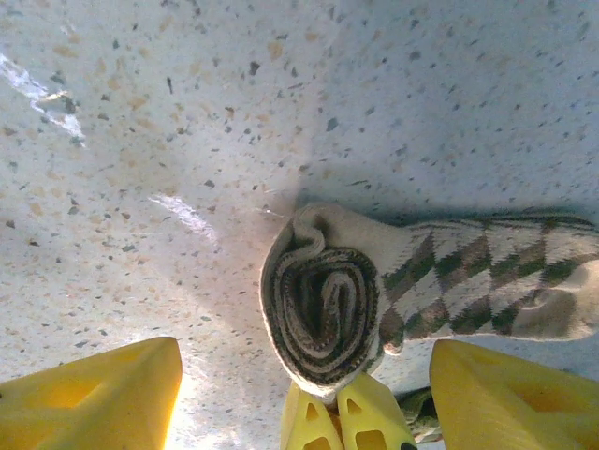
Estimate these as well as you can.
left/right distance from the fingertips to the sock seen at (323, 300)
right: 6 mm

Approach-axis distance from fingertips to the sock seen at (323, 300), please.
32 mm

